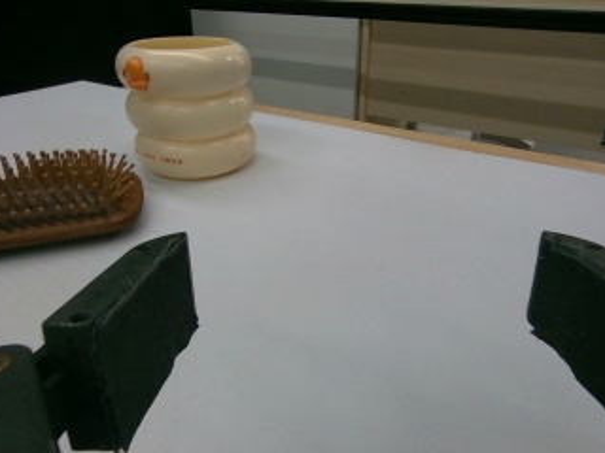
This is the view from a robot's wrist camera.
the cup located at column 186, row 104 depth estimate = 0.31 m
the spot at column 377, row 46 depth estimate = 1.40 m
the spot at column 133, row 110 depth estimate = 0.32 m
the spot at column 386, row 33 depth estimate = 1.36 m
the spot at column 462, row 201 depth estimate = 0.30 m
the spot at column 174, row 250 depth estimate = 0.09 m
